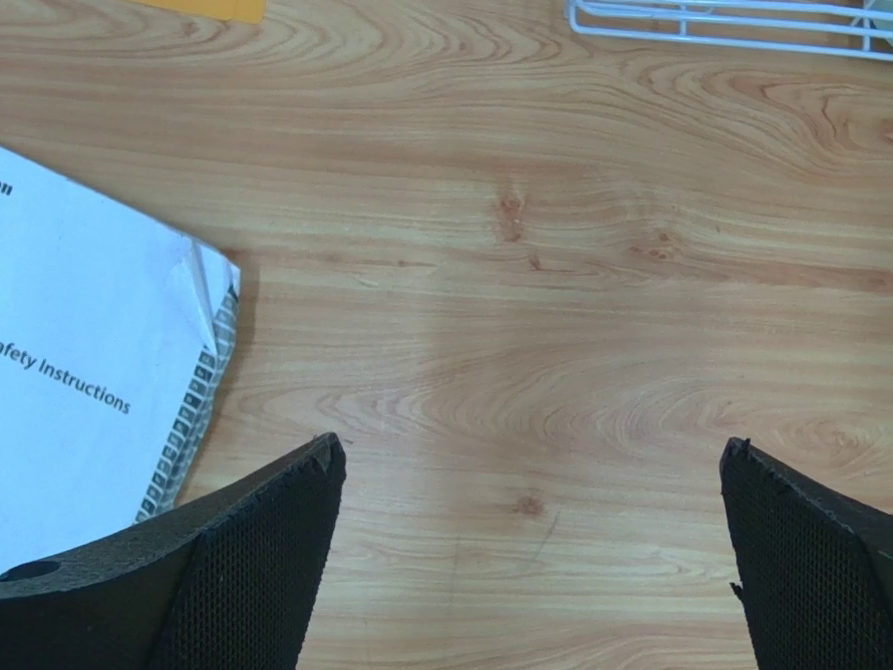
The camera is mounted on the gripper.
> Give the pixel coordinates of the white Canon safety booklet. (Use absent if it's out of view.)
(x=19, y=377)
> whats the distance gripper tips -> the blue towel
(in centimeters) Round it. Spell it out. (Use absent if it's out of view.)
absent
